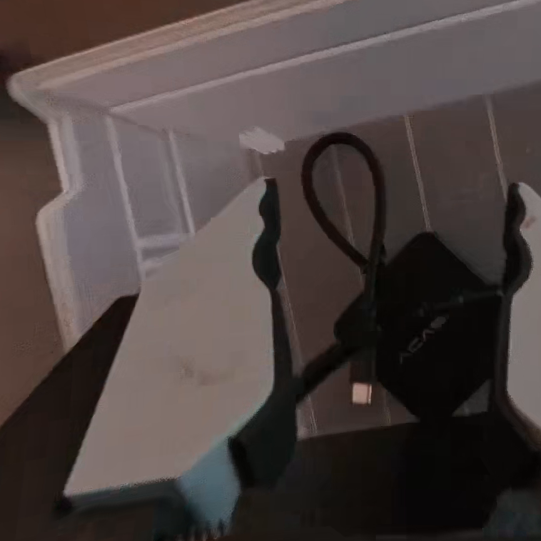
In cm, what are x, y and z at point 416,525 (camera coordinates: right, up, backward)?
(4.7, -7.8, -15.5)

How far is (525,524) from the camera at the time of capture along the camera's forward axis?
5.6cm

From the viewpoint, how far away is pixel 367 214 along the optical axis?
21.5 centimetres

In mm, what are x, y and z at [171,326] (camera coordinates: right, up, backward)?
(-14, -9, -91)

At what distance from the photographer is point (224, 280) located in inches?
3.90

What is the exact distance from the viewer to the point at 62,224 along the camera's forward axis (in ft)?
0.481

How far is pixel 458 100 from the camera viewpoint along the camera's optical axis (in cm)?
19.3

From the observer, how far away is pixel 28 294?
0.941ft

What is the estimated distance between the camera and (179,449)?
0.073 m

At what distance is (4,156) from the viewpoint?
282 mm

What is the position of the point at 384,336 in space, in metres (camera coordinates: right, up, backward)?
(0.049, -0.026, -0.202)

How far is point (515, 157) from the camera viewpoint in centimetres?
18.8
